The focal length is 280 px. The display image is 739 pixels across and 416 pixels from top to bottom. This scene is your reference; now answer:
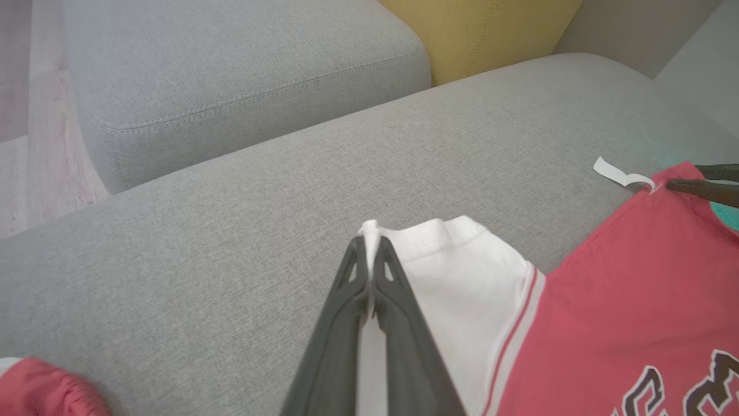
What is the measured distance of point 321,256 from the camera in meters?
0.21

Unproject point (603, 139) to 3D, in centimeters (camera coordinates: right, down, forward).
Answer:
(27.5, -9.5, 32.1)

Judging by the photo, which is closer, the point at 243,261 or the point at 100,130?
the point at 243,261

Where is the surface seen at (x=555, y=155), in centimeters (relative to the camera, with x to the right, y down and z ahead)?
(19.5, -6.8, 29.2)

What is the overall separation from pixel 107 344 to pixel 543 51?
83.5 centimetres

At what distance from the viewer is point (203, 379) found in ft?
0.52

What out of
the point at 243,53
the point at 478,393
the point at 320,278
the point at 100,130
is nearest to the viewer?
the point at 478,393

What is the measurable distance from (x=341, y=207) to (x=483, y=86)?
295 millimetres

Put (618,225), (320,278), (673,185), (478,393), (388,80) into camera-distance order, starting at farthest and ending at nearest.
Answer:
(388,80) > (673,185) > (618,225) > (320,278) > (478,393)

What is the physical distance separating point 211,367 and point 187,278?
6.3cm

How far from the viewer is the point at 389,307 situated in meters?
0.07

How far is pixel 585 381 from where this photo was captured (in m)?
0.17

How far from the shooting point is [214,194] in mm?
241

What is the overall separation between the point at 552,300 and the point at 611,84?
43.7 centimetres

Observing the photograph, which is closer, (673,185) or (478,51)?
(673,185)

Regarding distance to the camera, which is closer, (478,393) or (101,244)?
(478,393)

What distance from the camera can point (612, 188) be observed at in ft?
0.90

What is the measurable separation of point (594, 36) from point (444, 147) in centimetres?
60.5

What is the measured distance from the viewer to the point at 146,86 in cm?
33.8

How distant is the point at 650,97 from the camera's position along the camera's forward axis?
42.0 cm

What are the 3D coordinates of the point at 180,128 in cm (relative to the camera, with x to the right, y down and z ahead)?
(-23.4, -11.5, 34.4)

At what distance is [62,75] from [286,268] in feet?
4.21

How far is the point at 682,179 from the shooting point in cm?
27.4
